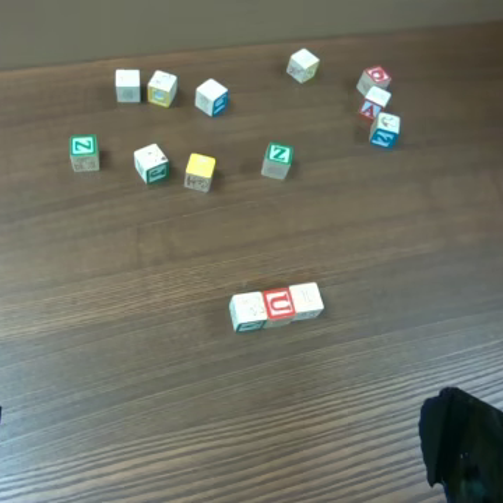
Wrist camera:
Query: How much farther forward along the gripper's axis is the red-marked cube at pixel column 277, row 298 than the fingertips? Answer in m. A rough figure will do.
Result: Around 0.32 metres forward.
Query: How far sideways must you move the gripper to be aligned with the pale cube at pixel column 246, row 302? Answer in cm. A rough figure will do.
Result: Estimate: 3 centimetres right.
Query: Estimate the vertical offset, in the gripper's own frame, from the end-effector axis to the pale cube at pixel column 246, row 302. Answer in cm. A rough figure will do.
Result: Shift 17 centimetres down.
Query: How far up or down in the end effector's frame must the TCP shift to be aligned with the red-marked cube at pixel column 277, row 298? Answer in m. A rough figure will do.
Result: Go 0.17 metres down.
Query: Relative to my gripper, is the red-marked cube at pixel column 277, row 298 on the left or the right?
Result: Should be right.
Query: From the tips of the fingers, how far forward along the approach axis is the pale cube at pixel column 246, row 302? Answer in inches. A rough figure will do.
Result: About 12 inches, forward only.
